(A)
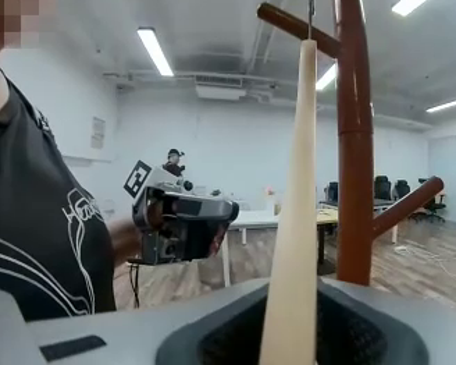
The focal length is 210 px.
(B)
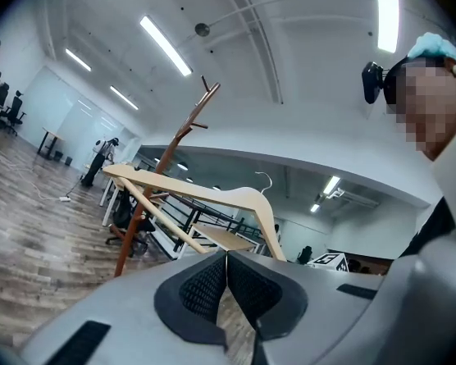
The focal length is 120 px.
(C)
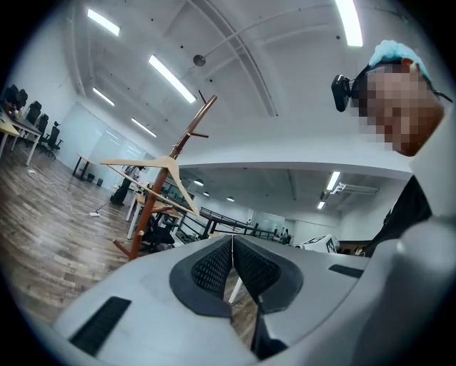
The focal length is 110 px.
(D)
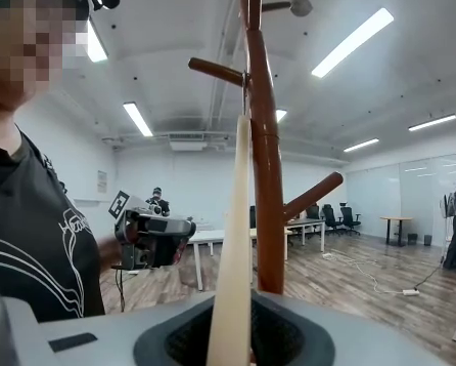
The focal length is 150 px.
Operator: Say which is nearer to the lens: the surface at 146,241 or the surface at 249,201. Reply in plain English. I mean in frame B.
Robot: Looking at the surface at 146,241 and the surface at 249,201, what sits nearer the lens is the surface at 249,201.
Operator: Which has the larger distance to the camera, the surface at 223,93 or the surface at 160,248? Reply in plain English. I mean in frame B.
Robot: Checking the surface at 223,93 against the surface at 160,248, the farther from the camera turns out to be the surface at 223,93.
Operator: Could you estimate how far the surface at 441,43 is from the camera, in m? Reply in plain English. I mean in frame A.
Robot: The surface at 441,43 appears at a camera distance of 1.97 m.
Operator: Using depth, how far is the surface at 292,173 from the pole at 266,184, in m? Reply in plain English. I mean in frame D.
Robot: As the crow flies, the surface at 292,173 to the pole at 266,184 is 5.40 m.
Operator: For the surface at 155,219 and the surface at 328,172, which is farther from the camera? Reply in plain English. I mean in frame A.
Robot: Of the two, the surface at 155,219 and the surface at 328,172, the farther is the surface at 328,172.
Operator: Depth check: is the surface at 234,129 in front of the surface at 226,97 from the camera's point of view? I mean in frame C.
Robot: no
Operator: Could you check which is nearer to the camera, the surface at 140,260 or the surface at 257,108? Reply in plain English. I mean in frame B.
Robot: From the camera's viewpoint, the closer of the surface at 140,260 and the surface at 257,108 is the surface at 140,260.
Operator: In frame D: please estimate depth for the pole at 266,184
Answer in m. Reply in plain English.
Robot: From where the picture was taken, the pole at 266,184 is about 0.15 m away.
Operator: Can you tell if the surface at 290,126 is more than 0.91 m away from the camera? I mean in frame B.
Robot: yes
